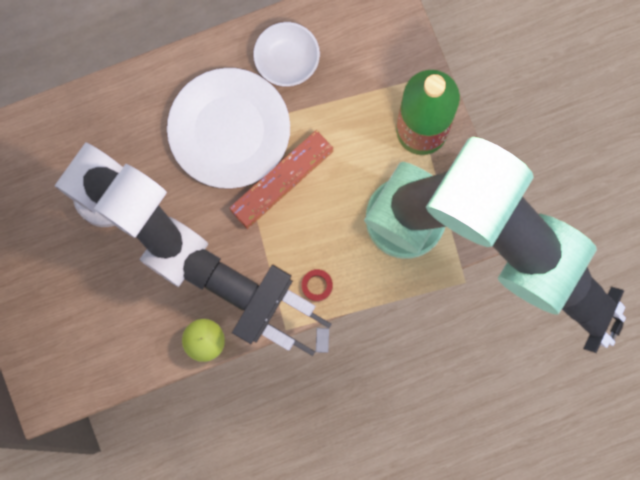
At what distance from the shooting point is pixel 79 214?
261.5 centimetres

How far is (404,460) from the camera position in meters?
3.394

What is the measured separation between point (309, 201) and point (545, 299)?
0.541 metres

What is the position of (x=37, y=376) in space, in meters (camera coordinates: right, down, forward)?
(-0.466, 0.225, 2.575)

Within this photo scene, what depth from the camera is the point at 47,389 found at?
2.572m

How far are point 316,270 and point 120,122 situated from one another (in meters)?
0.418

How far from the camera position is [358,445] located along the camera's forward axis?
11.153ft

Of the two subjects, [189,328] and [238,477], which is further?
[238,477]

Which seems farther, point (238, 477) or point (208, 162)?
point (238, 477)

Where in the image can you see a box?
(281, 179)

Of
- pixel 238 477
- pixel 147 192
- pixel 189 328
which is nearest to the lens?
pixel 147 192

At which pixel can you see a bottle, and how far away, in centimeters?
(427, 111), 237.4 centimeters

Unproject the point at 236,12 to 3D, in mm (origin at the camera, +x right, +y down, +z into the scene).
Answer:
(-168, -458, 3147)

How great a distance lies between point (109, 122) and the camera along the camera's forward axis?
8.655 ft

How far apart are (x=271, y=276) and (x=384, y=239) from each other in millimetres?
217

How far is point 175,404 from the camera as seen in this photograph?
341.3cm

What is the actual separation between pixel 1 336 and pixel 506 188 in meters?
0.962

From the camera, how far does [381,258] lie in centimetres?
260.3

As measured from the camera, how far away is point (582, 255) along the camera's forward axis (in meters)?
2.241
